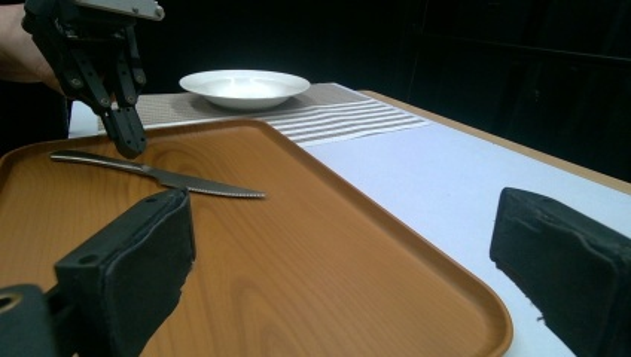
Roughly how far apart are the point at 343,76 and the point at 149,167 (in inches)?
32.85

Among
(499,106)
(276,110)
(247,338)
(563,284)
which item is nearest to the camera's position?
(563,284)

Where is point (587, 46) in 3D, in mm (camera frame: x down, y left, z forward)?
(-344, -713, 842)

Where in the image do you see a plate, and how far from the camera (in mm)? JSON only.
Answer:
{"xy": [246, 85], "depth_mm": 584}

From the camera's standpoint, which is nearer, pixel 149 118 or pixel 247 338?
pixel 247 338

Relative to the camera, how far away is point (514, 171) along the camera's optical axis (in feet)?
1.252

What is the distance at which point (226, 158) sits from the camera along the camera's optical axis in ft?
1.152

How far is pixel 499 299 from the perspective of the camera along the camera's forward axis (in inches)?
7.34

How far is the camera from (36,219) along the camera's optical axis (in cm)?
24.0

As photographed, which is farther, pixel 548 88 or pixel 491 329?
pixel 548 88

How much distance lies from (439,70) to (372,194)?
3.252 ft

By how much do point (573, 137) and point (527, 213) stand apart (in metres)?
1.061

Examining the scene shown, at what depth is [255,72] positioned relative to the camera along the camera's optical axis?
612 mm

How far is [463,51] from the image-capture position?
1.060 m

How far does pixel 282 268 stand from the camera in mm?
212

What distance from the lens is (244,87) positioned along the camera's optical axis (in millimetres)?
581

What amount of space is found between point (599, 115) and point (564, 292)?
1.054 metres

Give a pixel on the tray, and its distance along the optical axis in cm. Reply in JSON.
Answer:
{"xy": [475, 313], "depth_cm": 18.8}

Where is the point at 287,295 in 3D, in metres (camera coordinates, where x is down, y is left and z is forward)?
(0.070, 0.016, 0.192)
